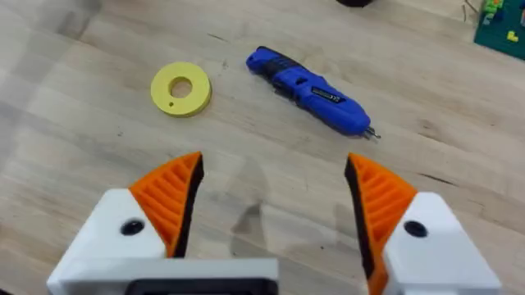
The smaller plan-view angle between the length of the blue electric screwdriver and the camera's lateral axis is 39°.
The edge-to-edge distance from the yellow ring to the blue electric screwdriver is 0.061 m.
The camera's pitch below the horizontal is 74°.
